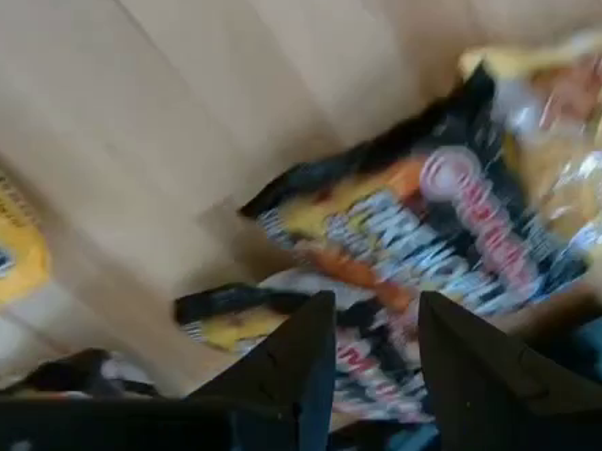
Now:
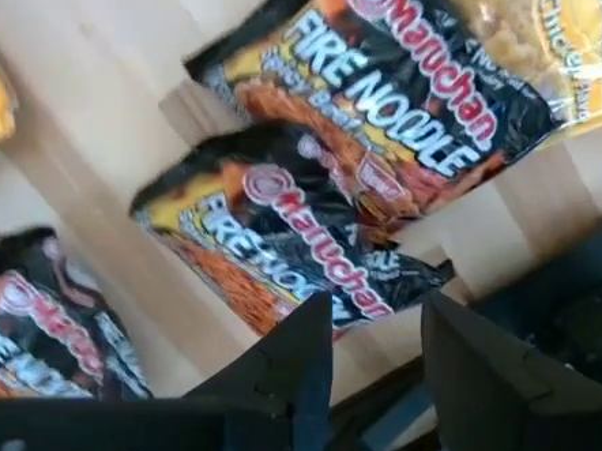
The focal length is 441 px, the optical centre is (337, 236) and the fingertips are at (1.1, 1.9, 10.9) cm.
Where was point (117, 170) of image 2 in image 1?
[156, 272]
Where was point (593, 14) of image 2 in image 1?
out of view
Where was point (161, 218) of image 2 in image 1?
[216, 339]
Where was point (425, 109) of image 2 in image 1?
[480, 269]
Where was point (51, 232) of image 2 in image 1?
[107, 355]
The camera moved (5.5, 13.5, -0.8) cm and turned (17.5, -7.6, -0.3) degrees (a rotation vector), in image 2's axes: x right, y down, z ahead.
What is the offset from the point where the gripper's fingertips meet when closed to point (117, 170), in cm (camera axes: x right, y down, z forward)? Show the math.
In image 1: (156, 272)
Lens distortion: small
Corrected for the turn = (156, 272) rotated by (-17.5, 7.6, 0.3) degrees = (211, 410)
Disparity in y = 410 - 170 = 240 px
Pixels from centre = 410 - 236 = 174 px
Depth = (focal length × move down - pixels from centre × move ahead) / disparity = (441 × 13.5 - 174 × (-0.8)) / 240 = (5953.5 - (-139.2)) / 240 = 6092.7 / 240 = 25.4 cm
Right of the camera = (x - centre x) × depth / focal length = (117 - 337) × 25.4 / 441 = -12.7 cm
Down from the camera = (y - centre y) × depth / focal length = (170 - 236) × 25.4 / 441 = -3.8 cm
Offset = (right, down, depth) - fingertips = (-12.7, -3.8, 25.4) - (1.1, 1.9, 10.9) = (-13.8, -5.7, 14.5) cm
Would the fingertips close on that exact spot? no
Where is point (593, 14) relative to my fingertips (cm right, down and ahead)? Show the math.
In image 1: out of view, so can't triangulate
Depth by eye ≈ 19.6 cm
Right of the camera ≈ 11.5 cm
Down from the camera ≈ -10.0 cm
Offset = (right, down, depth) - fingertips = (11.5, -10.0, 19.6) - (1.1, 1.9, 10.9) = (10.4, -11.9, 8.7) cm
Would the fingertips close on that exact spot? no
